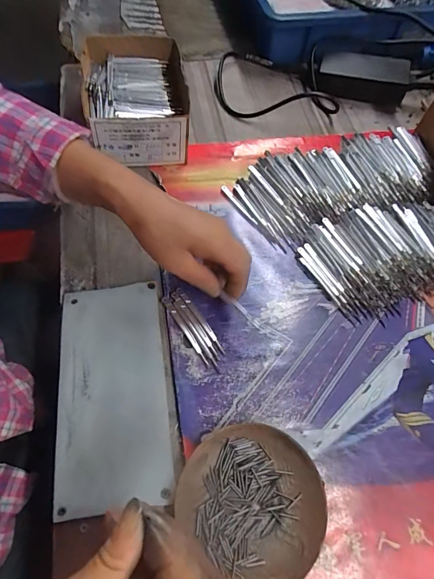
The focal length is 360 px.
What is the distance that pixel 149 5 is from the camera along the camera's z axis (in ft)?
1.957

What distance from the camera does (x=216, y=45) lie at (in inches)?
22.08

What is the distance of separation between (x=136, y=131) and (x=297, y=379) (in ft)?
1.052

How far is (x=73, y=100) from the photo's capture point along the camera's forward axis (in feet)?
1.651

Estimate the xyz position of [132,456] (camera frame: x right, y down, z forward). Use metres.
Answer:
(-0.071, 0.141, 0.301)

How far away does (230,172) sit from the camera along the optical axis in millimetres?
460

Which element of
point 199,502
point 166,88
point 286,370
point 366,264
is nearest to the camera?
point 199,502

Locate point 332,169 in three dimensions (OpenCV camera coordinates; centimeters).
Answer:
(14.1, -14.6, 43.6)

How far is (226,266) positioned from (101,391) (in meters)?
0.160

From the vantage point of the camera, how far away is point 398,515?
0.992ft

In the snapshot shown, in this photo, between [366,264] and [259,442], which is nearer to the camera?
[259,442]

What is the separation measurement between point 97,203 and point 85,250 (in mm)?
71

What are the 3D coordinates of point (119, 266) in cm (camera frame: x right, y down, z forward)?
(-10.8, -2.6, 39.2)

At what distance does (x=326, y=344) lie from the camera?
36.8 cm

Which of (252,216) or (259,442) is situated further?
(252,216)

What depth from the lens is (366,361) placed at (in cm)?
36.1

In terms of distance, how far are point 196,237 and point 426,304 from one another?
0.891ft

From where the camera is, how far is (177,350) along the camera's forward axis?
13.73 inches

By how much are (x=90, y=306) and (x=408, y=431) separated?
328mm

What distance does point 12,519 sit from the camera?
35.6cm

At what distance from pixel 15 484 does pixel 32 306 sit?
21.7cm

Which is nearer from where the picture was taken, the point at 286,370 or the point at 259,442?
the point at 259,442

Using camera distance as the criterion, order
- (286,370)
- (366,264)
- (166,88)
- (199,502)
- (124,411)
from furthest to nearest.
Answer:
(166,88) > (366,264) > (286,370) > (124,411) > (199,502)
